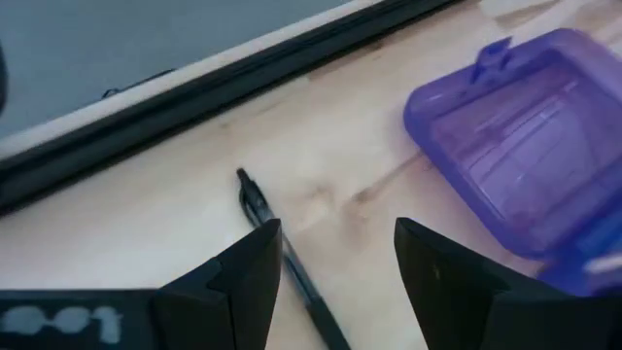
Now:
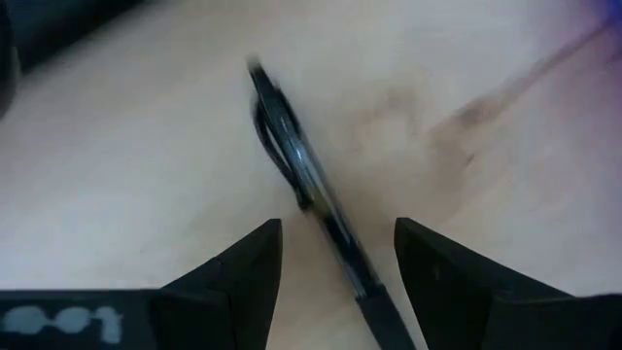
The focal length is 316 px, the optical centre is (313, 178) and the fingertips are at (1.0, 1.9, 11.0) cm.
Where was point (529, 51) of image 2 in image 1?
[387, 163]
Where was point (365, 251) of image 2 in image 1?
[309, 276]
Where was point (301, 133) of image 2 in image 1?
[268, 207]
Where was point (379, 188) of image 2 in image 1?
[314, 239]
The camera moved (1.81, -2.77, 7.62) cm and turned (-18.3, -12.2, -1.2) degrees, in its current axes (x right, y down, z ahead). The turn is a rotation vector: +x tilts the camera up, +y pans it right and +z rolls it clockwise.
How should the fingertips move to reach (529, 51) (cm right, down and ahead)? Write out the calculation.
Match in image 1: (387, 163)
Lens distortion: small
Without the rotation = (387, 163) rotated by (18.3, 12.2, 1.2) degrees = (474, 53)
Parallax in x = 474 - 529 = -55 px
Pixels from centre = 474 - 313 = 161 px
Depth = (focal length * move right - pixels from centre * move ahead) / parallax = (316 * 1.81 - 161 * 7.62) / (-55) = (571.96 - 1226.82) / (-55) = -654.86 / (-55) = 11.9 cm
Right of the camera = (x - centre x) * depth / focal length = (529 - 313) * 11.9 / 316 = 8.1 cm
Down from the camera = (y - centre y) * depth / focal length = (51 - 178) * 11.9 / 316 = -4.8 cm
Offset = (right, down, depth) - fingertips = (8.1, -4.8, 11.9) - (1.0, 1.9, 11.0) = (7.1, -6.7, 0.9) cm
Would closing now pinch that exact spot? no
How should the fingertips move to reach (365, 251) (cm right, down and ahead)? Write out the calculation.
Match in image 1: (309, 276)
Lens distortion: small
Without the rotation = (309, 276) rotated by (18.3, 12.2, 1.2) degrees = (375, 173)
Parallax in y = 173 - 251 = -78 px
Pixels from centre = 173 - 178 = -5 px
Depth = (focal length * move down - pixels from centre * move ahead) / parallax = (316 * (-2.77) - (-5) * 7.62) / (-78) = (-875.32 - (-38.1)) / (-78) = -837.22 / (-78) = 10.7 cm
Right of the camera = (x - centre x) * depth / focal length = (365 - 313) * 10.7 / 316 = 1.8 cm
Down from the camera = (y - centre y) * depth / focal length = (251 - 178) * 10.7 / 316 = 2.5 cm
Offset = (right, down, depth) - fingertips = (1.8, 2.5, 10.7) - (1.0, 1.9, 11.0) = (0.8, 0.6, -0.3) cm
Would closing now pinch that exact spot? yes
